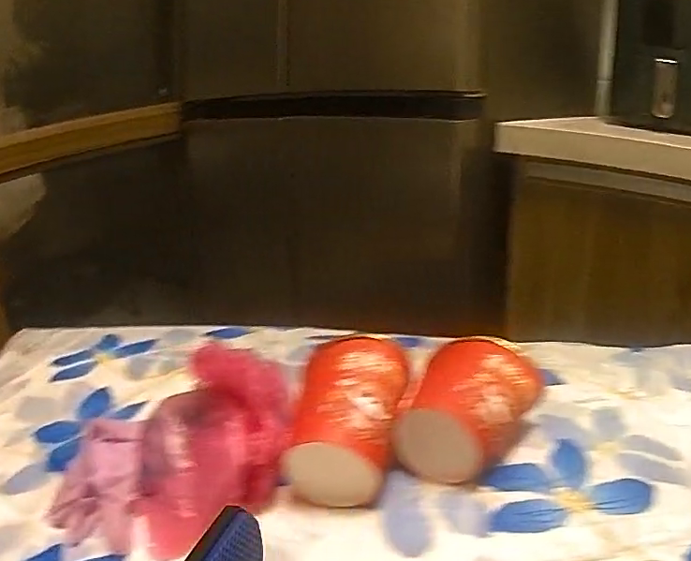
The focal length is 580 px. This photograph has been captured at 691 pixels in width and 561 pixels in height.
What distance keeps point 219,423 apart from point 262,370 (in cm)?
3.9

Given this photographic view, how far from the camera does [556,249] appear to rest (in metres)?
0.911

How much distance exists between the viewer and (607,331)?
0.889 meters

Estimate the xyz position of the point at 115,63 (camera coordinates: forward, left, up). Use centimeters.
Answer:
(122.0, 56.2, 50.8)

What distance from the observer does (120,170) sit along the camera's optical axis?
127.8cm

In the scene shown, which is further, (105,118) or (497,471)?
(105,118)

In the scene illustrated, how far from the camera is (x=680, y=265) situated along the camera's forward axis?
777mm

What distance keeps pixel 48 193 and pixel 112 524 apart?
3.469ft

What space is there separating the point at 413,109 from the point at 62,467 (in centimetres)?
70.5

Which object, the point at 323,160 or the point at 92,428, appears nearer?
the point at 92,428

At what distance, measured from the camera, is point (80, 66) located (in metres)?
1.149

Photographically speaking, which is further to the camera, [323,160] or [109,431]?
[323,160]

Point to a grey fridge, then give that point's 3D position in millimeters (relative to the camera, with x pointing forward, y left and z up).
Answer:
(334, 24), at (909, 39, 426)

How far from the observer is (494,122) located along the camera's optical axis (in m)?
0.897

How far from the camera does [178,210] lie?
1.347 metres

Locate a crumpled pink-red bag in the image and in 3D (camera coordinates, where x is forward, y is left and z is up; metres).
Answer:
(213,465), at (0.277, 0.070, -0.089)

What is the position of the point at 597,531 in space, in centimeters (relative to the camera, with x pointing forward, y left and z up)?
(25.7, -12.6, -12.9)

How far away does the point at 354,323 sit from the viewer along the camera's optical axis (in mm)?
1067

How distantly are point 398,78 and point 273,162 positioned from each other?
12.52 inches
